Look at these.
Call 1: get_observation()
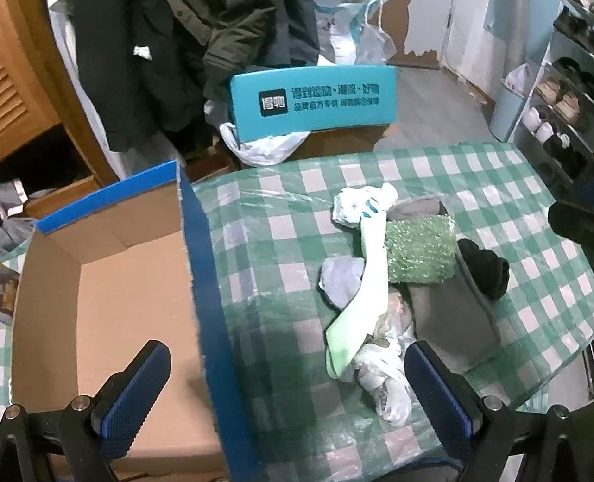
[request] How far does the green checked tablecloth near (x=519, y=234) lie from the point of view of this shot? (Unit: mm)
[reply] 357mm
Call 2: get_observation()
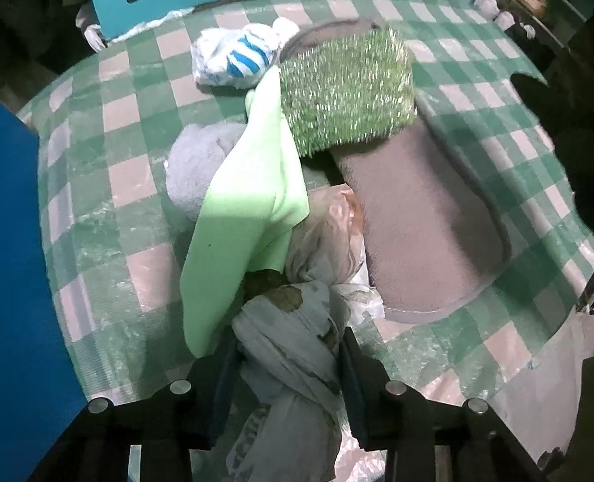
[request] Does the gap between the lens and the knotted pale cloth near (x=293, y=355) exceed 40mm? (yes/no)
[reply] yes
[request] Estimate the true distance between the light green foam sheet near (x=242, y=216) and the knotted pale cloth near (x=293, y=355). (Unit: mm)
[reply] 58mm
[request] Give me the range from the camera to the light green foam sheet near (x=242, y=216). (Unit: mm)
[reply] 114mm
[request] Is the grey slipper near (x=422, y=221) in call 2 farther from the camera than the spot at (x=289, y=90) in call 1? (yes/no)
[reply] no
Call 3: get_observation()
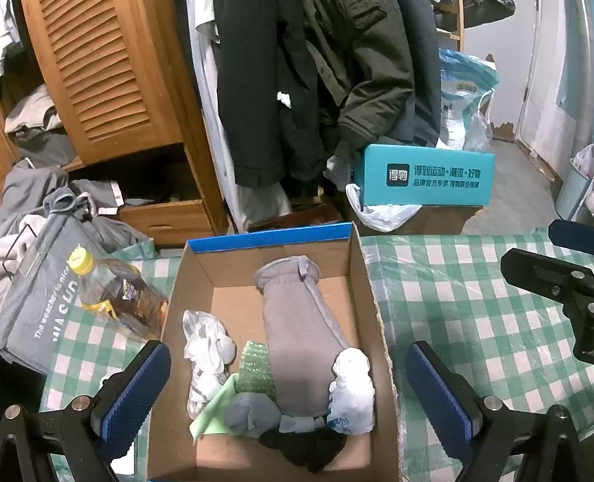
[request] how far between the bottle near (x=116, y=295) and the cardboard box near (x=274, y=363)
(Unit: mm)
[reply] 207mm
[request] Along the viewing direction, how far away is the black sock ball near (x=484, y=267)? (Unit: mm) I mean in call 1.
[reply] 305mm
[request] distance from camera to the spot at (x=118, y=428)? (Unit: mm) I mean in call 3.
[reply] 57mm
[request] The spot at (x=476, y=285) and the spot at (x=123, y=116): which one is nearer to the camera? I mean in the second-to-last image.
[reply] the spot at (x=476, y=285)
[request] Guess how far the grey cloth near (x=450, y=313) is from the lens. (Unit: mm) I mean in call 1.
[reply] 271mm
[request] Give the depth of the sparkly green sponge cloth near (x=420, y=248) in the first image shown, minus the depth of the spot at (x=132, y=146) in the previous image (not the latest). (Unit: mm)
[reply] 111mm
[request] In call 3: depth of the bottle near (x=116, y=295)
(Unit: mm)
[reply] 284mm
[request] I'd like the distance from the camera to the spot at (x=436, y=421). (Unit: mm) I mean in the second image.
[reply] 60mm
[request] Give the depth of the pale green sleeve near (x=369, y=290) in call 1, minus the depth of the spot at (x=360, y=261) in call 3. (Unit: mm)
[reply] -72mm
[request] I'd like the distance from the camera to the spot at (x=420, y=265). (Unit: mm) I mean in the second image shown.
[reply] 146mm
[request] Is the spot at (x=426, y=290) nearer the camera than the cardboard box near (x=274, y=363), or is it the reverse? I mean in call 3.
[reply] the cardboard box near (x=274, y=363)
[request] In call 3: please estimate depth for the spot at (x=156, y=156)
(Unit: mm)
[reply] 1045mm
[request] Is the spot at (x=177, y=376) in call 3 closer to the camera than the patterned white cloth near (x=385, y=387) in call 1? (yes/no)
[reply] no
